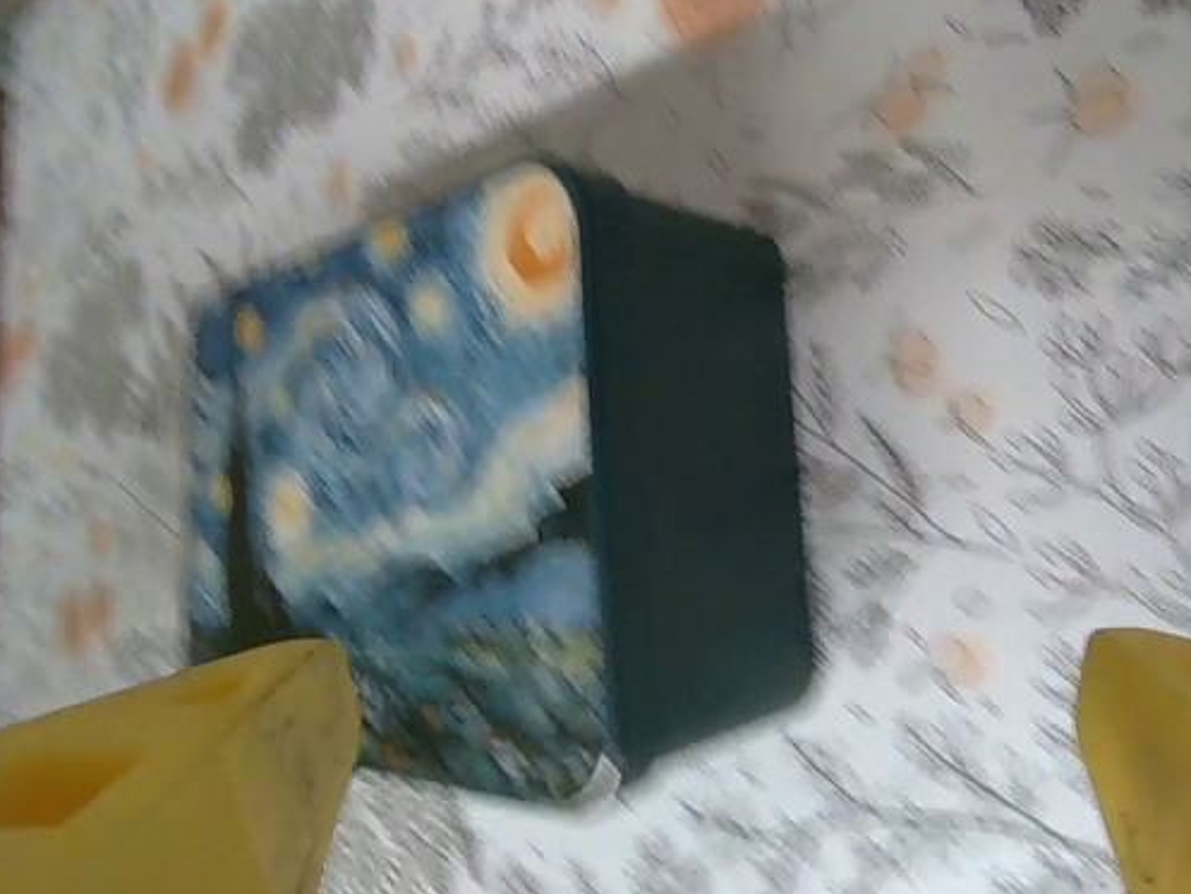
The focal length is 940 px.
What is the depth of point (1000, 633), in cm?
20.0
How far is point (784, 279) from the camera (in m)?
0.24
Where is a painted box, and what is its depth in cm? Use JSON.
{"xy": [492, 430], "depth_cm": 19.5}
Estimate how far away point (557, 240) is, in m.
0.19
